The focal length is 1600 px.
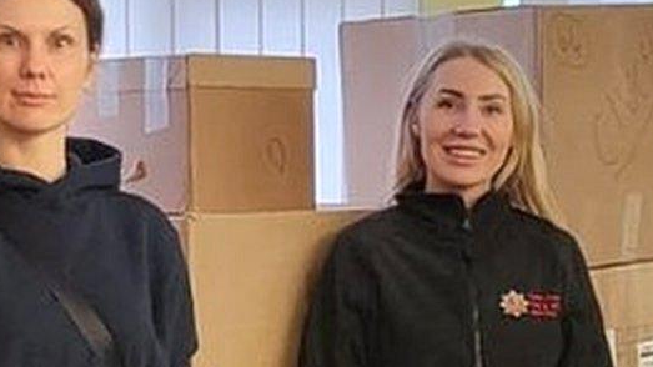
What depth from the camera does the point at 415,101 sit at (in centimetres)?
225

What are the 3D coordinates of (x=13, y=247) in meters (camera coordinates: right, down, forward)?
(-0.34, 0.07, 1.74)

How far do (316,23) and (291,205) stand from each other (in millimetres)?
952

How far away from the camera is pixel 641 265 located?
2.64m

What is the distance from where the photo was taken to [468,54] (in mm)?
2221

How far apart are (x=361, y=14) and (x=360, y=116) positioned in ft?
1.80

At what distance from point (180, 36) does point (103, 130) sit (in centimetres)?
66

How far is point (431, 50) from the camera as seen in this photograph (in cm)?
255

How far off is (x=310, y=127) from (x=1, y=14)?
0.66 m

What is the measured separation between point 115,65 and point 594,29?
771mm

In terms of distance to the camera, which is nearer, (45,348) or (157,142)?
(45,348)

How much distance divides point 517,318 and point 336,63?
3.86 ft

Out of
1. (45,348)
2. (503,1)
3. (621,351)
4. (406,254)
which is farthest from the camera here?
(503,1)

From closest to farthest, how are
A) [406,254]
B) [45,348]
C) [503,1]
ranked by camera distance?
1. [45,348]
2. [406,254]
3. [503,1]

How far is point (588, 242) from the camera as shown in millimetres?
2556

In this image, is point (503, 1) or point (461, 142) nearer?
point (461, 142)

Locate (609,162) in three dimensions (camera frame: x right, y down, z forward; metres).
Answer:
(0.46, -0.03, 2.59)

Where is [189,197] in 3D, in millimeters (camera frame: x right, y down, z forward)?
(-186, 20, 2190)

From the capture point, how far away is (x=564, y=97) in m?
2.51

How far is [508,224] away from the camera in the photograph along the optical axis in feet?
7.19

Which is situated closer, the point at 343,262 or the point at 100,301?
the point at 100,301

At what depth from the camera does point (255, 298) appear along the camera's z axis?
2146mm

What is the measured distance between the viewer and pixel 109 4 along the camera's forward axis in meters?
2.88
